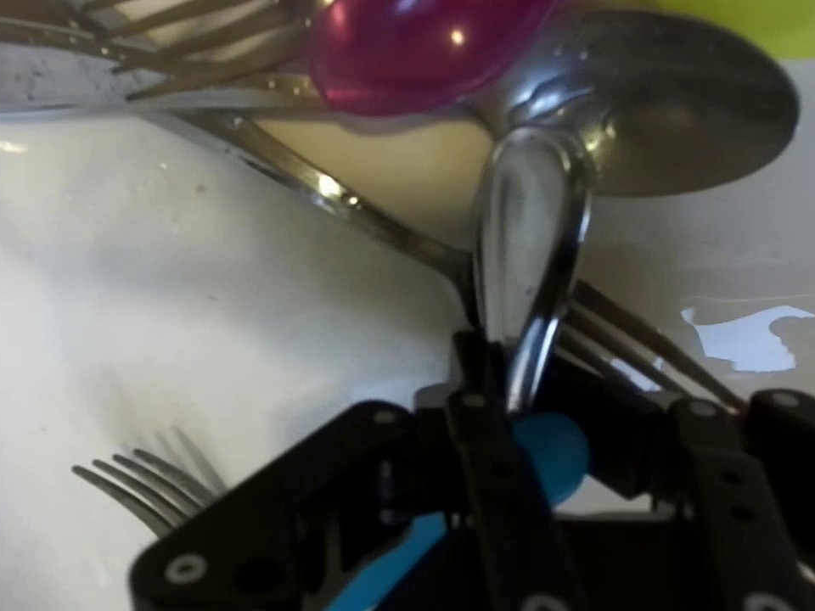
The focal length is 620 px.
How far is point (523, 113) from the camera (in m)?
0.142
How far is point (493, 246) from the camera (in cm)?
14.5
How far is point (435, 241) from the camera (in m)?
0.159
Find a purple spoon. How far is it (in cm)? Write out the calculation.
Location: (405, 53)
Edges: (309, 58), (518, 58)
Apparent size = 518 - 309 = 209 px
Actual size ≈ 4.5 cm
Depth = focal length · actual size / apparent size = 620 · 4.5 / 209 = 13.3 cm
